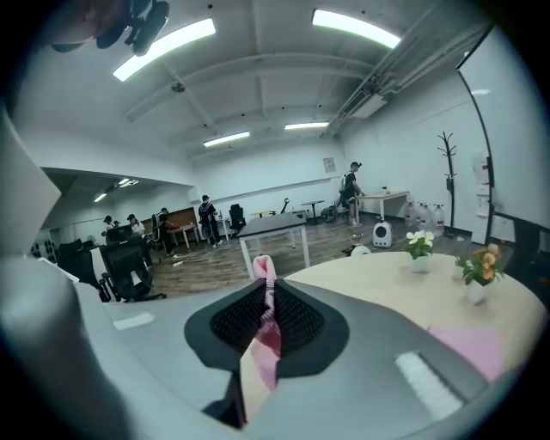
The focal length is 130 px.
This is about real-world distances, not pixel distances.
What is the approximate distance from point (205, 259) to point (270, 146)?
4.110 meters

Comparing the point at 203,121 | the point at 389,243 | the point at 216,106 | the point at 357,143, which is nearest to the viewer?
the point at 389,243

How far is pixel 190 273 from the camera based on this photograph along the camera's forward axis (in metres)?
2.191

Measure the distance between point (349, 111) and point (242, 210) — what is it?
4401 millimetres

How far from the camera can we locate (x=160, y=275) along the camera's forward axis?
2.162 m

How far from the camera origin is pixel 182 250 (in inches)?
150.67

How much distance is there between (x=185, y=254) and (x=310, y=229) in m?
3.802

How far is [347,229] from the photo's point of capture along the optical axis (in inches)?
119.34

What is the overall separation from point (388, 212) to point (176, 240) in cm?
729.3

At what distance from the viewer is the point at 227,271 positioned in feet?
7.049

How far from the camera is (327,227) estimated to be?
3544 mm

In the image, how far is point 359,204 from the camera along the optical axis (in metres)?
4.134

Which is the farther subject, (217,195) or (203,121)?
(217,195)

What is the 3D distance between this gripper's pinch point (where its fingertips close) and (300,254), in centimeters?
234.5

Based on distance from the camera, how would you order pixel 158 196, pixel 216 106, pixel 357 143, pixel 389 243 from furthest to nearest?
pixel 158 196
pixel 357 143
pixel 216 106
pixel 389 243

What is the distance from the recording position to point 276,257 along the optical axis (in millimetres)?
2400

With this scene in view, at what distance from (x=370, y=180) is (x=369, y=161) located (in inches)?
21.37

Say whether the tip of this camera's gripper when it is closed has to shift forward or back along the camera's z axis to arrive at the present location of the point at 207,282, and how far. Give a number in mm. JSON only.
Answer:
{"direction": "forward", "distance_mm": 1733}

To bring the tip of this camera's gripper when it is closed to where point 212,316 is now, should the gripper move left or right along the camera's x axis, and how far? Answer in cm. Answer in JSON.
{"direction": "left", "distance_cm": 2.7}

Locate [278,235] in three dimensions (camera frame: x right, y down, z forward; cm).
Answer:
(18.6, 56.6, 383.5)

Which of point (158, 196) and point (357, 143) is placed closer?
point (357, 143)

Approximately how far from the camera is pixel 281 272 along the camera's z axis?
6.035ft

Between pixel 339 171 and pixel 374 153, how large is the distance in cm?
162.8

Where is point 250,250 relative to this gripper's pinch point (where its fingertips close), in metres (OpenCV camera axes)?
(-0.518, 0.767, 2.903)

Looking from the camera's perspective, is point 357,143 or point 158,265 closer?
point 158,265

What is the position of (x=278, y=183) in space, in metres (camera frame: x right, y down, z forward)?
(0.221, -1.153, 4.515)

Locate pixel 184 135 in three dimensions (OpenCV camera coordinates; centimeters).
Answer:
(-253.7, -232.4, 296.6)
